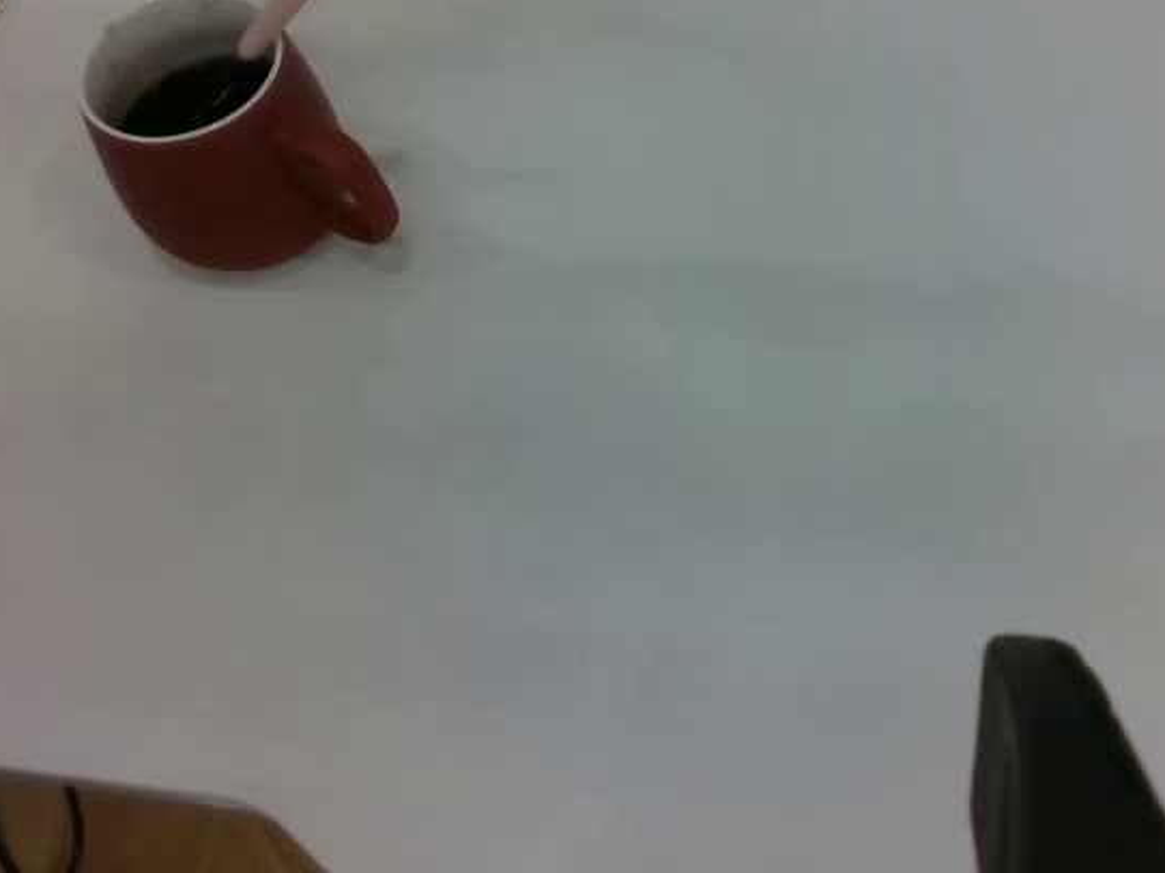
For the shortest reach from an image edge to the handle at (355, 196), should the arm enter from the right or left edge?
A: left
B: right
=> A: left
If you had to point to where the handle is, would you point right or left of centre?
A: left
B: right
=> A: left
